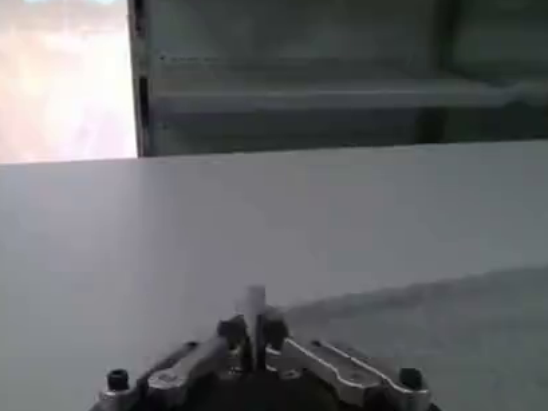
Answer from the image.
### Which one is more distant from the lens: the surface at (257,27) or the surface at (42,158)? Tell me briefly.
The surface at (42,158) is farther.

### Distance from the surface at (257,27) to the surface at (103,64)? Tell me briefly.
Estimated: 0.52m.

### How far away does the surface at (371,14) sit from the point where this was shot? Tell me briefly.
Roughly 1.38m.

### The surface at (197,38) to the surface at (73,83), how far? Tell me briefly.
It comes to 0.48m.

### How far back from the lens is the surface at (103,64)? Tell me briefly.
Its depth is about 1.40m.

### Depth to the surface at (95,15), please. Tell me briefly.
Approximately 1.33m.

### how far away is the surface at (95,15) from the surface at (42,158)
Tell me briefly.
Close to 0.53m.

